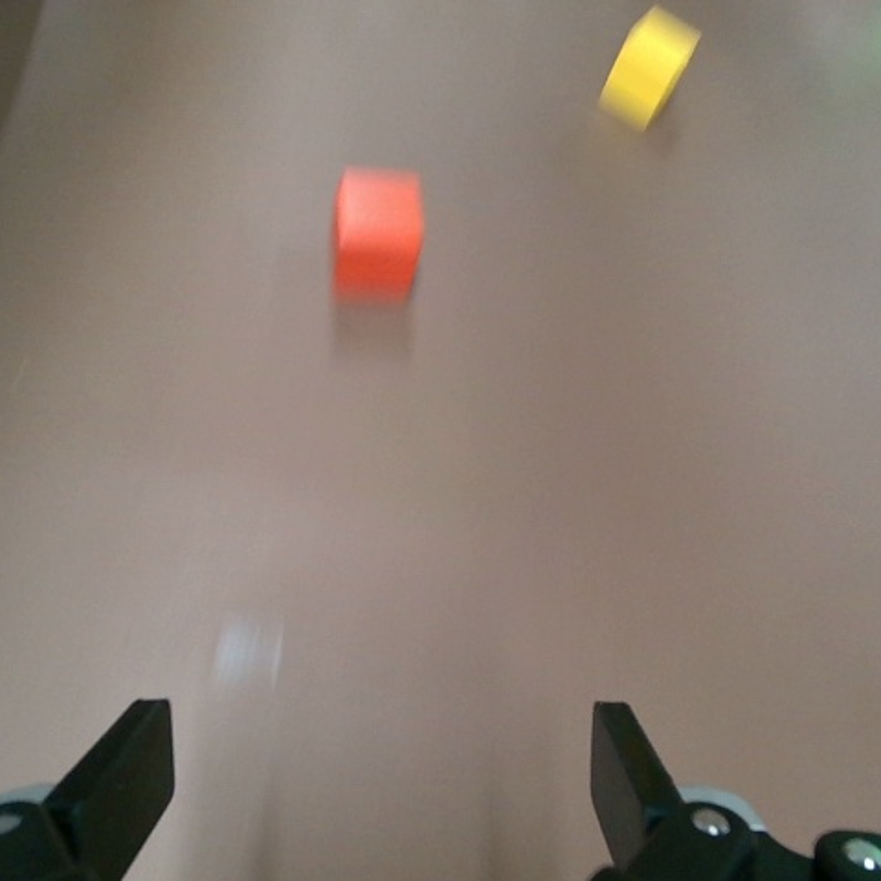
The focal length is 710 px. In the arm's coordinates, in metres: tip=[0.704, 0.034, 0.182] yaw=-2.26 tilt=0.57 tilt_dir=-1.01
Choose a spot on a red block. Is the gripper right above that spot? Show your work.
Red block: pixel (377, 206)
Going straight down, the gripper lands at: (333, 757)
Offset right in the picture ≈ 0.011 m
Offset up in the picture ≈ 0.302 m
Picture right, in the arm's axes = (cos(yaw), sin(yaw)) = (cos(-2.26), sin(-2.26)) = (-0.636, -0.772)
Picture up, in the arm's axes = (-sin(yaw), cos(yaw)) = (0.772, -0.636)
Move = offset right * picture right + offset up * picture up = 0.011 * (-0.636, -0.772) + 0.302 * (0.772, -0.636) = (0.226, -0.201) m
Goal = tip + move = (0.704, 0.034) + (0.226, -0.201) = (0.930, -0.167) m
Length of the move = sqrt(0.226^2 + (-0.201)^2) = 0.302 m
Lined up (within 0.02 m)? 0.302 >= 0.02, so no
